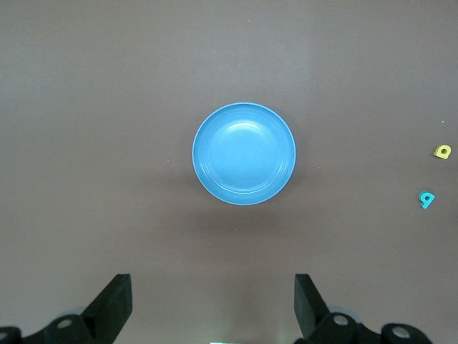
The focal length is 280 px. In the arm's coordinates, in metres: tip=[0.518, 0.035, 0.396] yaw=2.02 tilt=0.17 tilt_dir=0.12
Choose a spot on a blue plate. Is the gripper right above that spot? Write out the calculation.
Blue plate: pixel (243, 154)
Where the gripper would land: (236, 157)
Error right in the image ≈ 0.013 m
Error up in the image ≈ 0.006 m
Image right, in the arm's axes = (cos(yaw), sin(yaw)) = (cos(2.02), sin(2.02)) = (-0.434, 0.901)
Image up, in the arm's axes = (-sin(yaw), cos(yaw)) = (-0.901, -0.434)
Move = error right × image right + error up × image up = 0.013 × (-0.434, 0.901) + 0.006 × (-0.901, -0.434) = (-0.011, 0.009) m
Goal = tip + move = (0.518, 0.035) + (-0.011, 0.009) = (0.507, 0.044) m
Length of the move = √((-0.011)² + 0.009²) = 0.014 m
Lined up (within 0.02 m)? 0.014 < 0.02, so yes
